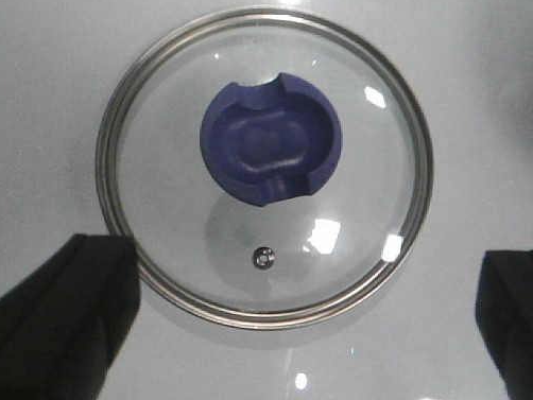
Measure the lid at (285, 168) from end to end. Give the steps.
Actual size ≈ 17.5 cm
Opposite edges: (97, 168), (431, 168)
Size in pixels = 431 - 97 = 334 px
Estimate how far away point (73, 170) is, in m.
0.272
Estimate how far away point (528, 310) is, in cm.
8.6
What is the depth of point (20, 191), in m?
0.267
